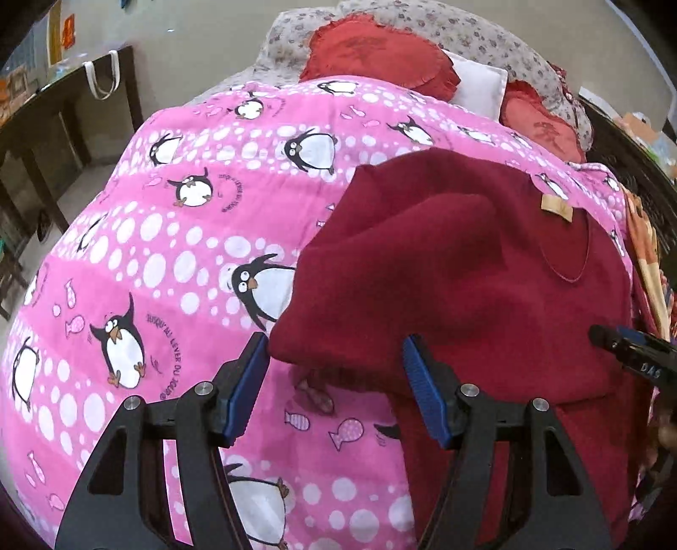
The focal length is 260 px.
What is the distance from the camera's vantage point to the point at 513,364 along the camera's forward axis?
125 mm

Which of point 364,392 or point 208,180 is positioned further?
point 208,180

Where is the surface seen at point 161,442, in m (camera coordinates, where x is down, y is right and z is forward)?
(0.057, -0.060, 0.062)

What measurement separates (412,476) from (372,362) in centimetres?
7.3

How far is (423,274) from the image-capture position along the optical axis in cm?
13.3

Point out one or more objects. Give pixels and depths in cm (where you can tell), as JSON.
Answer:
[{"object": "orange printed cloth", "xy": [648, 262]}, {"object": "tan neck label", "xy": [557, 208]}, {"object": "dark table", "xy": [42, 108]}, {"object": "white pillow", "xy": [478, 85], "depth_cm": 51.8}, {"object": "pink penguin-print quilt", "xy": [169, 254], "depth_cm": 15.7}, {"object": "dark red knit garment", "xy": [457, 271], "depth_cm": 14.2}]

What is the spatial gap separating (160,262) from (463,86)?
788 millimetres

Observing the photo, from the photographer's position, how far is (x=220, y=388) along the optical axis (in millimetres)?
77

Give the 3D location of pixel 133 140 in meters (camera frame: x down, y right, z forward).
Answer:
(-0.192, -0.283, 0.246)

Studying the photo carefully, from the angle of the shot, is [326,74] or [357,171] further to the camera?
[326,74]

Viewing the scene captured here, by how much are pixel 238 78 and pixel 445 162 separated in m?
0.785

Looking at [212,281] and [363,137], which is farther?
[363,137]

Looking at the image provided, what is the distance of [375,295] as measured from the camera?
0.128 metres

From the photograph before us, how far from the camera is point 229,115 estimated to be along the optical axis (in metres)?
0.240

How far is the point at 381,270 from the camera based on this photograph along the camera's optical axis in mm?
130

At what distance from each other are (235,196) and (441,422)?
204 millimetres

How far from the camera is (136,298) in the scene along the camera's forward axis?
0.138m

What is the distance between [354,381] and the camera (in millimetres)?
140
